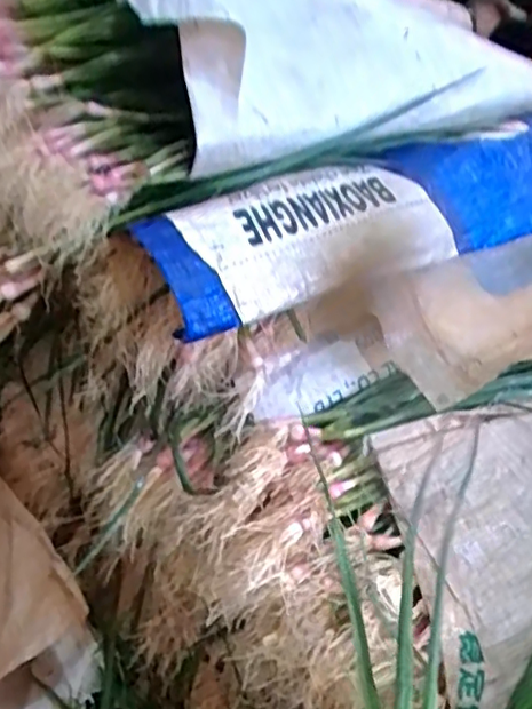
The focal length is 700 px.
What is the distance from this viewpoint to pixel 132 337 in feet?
1.99

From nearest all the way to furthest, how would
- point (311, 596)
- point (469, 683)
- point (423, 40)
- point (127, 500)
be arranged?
point (469, 683), point (311, 596), point (127, 500), point (423, 40)

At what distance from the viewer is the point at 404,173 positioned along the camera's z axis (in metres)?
0.67

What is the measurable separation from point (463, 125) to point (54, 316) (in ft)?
1.59

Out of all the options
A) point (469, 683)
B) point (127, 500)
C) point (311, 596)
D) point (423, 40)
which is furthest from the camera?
point (423, 40)

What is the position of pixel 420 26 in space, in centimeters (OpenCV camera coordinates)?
(15.9, -33.8, 70.9)

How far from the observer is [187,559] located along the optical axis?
624 mm

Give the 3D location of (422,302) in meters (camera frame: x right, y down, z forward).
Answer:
(0.146, -0.049, 0.645)

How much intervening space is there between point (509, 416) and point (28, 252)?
0.45m

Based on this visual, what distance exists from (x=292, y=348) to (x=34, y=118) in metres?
0.31

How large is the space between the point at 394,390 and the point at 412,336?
2.17 inches

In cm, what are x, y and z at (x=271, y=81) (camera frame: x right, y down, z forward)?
(0.5, -23.9, 60.5)

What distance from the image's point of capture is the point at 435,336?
2.108 feet

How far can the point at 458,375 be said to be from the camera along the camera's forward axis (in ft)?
2.05

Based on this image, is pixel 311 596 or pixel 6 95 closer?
pixel 311 596

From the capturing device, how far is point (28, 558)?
691 millimetres

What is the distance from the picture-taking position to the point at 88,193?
0.56 m

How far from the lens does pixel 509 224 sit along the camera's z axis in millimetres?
722

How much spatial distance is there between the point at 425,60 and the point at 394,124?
0.08 meters

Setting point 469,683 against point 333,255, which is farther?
point 333,255

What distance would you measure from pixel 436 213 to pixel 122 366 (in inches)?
12.97

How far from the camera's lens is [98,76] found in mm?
628

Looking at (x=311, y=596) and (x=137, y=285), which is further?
(x=137, y=285)
